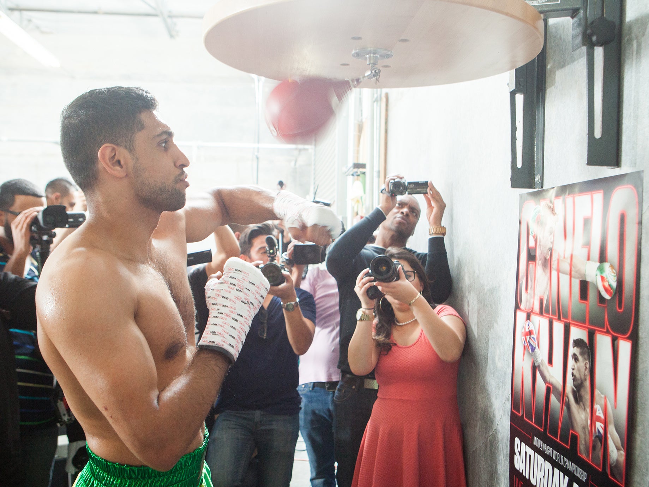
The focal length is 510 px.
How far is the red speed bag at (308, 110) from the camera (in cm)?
214.6
